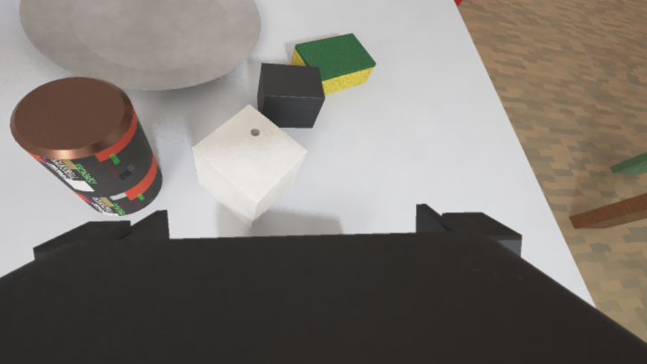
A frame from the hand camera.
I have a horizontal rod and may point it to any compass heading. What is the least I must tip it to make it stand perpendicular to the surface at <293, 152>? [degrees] ~90 degrees.
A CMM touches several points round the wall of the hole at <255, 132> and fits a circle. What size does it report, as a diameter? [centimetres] ~0.8 cm.
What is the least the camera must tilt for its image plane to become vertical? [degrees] ~61 degrees.
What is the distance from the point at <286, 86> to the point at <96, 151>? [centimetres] ~19.0 cm.
